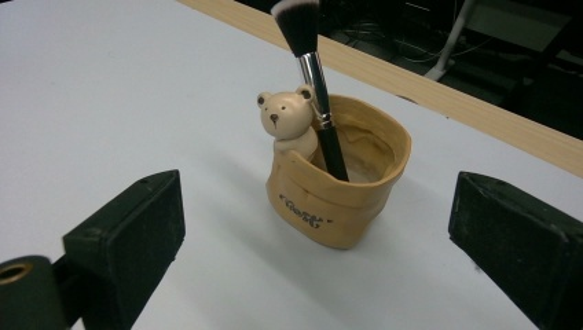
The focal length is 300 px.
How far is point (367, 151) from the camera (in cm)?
21.2
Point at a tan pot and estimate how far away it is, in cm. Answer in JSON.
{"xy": [330, 208], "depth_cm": 16.8}
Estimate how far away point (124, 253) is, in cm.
6.0
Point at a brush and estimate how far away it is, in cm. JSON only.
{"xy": [288, 17], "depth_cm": 16.5}
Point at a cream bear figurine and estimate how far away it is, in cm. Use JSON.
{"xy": [286, 106], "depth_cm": 14.9}
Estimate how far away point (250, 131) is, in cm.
28.3
